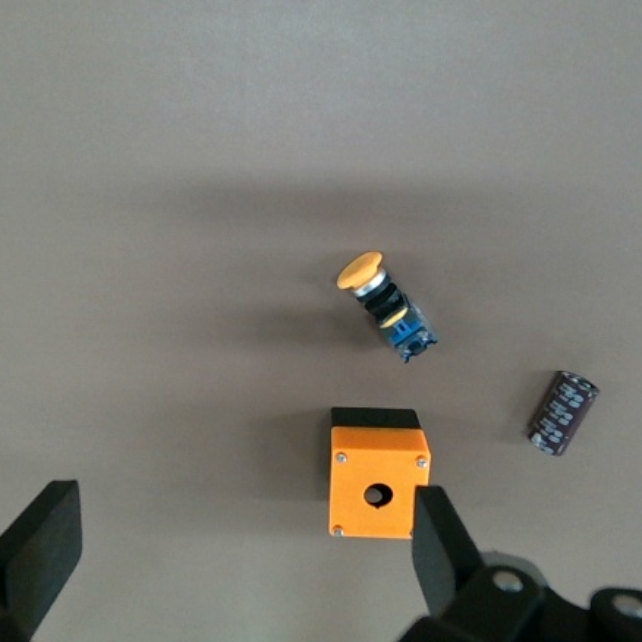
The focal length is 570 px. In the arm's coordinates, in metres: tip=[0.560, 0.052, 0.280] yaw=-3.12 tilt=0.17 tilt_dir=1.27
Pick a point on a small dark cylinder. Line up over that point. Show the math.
Small dark cylinder: at (563, 412)
Where the gripper would land: (291, 268)
Offset right in the image: about 0.210 m
Offset up in the image: about -0.110 m
Image right, in the arm's axes = (cos(yaw), sin(yaw)) = (cos(-3.12), sin(-3.12)) = (-1.000, -0.022)
Image up, in the arm's axes = (-sin(yaw), cos(yaw)) = (0.022, -1.000)
Move = offset right * image right + offset up * image up = 0.210 * (-1.000, -0.022) + (-0.110) * (0.022, -1.000) = (-0.212, 0.105) m
New position = tip + move = (0.560, 0.052) + (-0.212, 0.105) = (0.348, 0.157) m
Length of the move = sqrt((-0.212)^2 + 0.105^2) = 0.237 m
Lined up before the move (within 0.02 m)? 0.237 >= 0.02, so no
